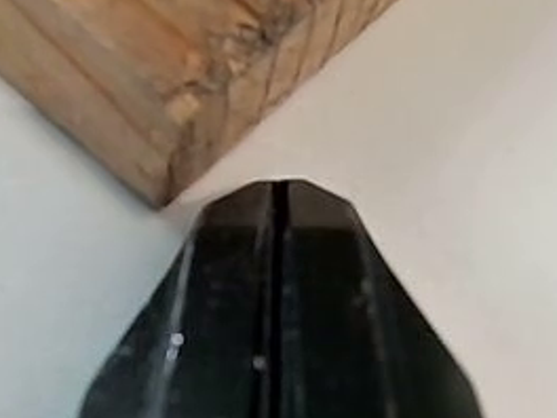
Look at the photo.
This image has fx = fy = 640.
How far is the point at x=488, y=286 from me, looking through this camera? 4.0 inches
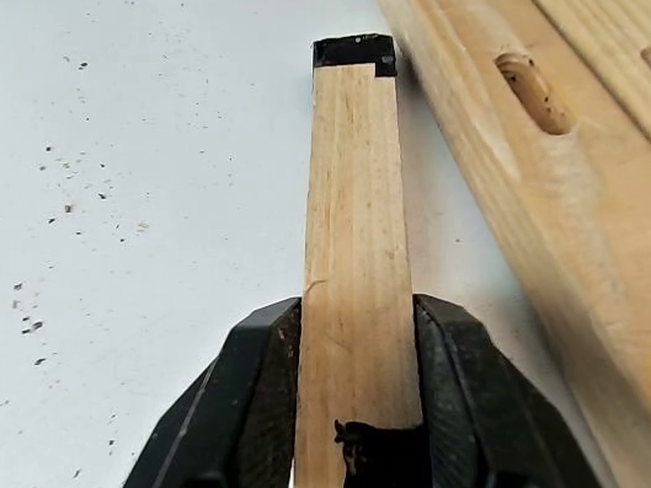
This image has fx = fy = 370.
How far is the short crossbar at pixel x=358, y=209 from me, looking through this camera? 4.2 inches
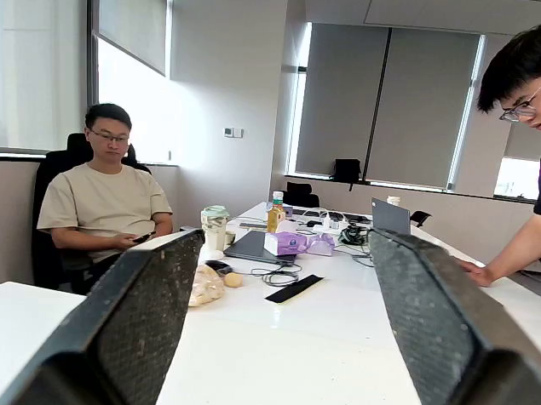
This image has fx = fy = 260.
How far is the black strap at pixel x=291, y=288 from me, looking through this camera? 24.7 inches
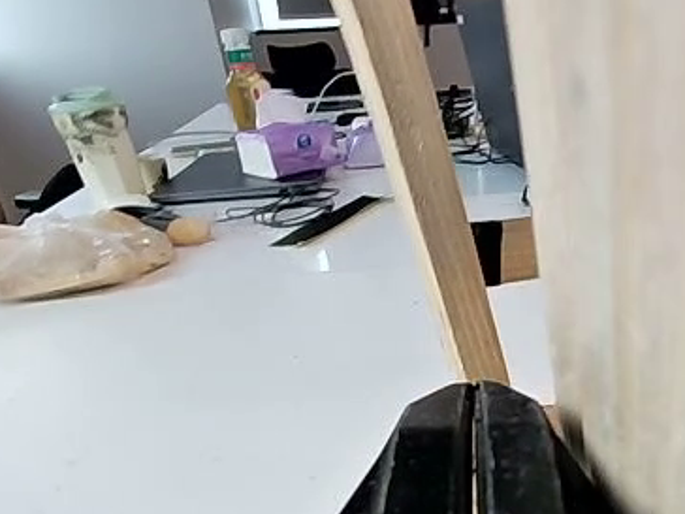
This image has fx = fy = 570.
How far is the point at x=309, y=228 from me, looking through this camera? 27.4 inches
